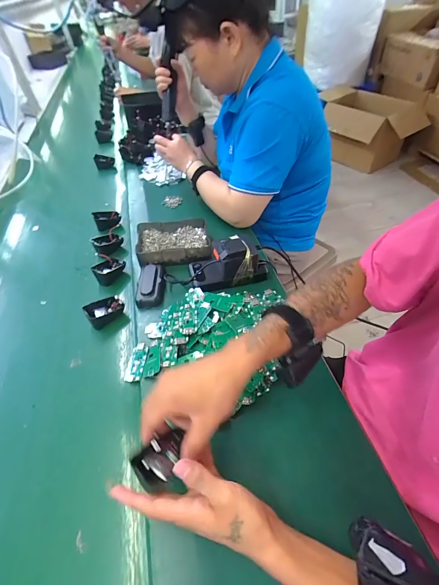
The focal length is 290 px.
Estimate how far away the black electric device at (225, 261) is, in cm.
58.3
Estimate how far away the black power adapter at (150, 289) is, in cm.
59.1
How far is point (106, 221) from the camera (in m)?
0.75
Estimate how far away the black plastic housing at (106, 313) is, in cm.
55.1
